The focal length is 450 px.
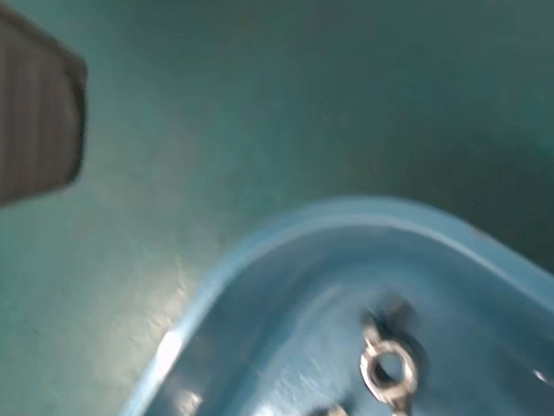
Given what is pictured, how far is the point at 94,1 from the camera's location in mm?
222

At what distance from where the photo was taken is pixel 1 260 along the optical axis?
213 millimetres

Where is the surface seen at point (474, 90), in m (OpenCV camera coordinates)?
(0.073, -0.039, 0.171)

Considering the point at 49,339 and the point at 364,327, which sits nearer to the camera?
the point at 364,327

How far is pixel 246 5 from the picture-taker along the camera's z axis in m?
0.20

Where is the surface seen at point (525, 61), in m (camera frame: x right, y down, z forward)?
(0.090, -0.048, 0.169)

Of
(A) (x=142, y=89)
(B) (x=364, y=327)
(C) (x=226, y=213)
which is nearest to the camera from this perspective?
(B) (x=364, y=327)

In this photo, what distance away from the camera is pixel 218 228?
7.35 inches

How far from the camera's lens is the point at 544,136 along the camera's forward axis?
0.532 feet

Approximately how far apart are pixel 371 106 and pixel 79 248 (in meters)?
0.14

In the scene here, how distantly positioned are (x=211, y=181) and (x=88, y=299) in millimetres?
74

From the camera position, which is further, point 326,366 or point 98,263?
point 98,263

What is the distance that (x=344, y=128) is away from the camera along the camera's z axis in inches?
7.11

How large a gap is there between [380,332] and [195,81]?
0.407ft

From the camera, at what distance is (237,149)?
190 mm

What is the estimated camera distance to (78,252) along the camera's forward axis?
20.2 centimetres

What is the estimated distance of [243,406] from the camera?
0.17 metres

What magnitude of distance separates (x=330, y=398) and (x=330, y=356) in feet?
0.05

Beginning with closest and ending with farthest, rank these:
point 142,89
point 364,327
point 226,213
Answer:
point 364,327 → point 226,213 → point 142,89

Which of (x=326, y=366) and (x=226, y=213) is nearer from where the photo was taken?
(x=326, y=366)

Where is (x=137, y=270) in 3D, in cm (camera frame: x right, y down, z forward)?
(-6.0, 2.6, 19.3)

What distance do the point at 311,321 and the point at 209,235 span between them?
5.4 cm

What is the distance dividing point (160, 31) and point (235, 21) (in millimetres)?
35
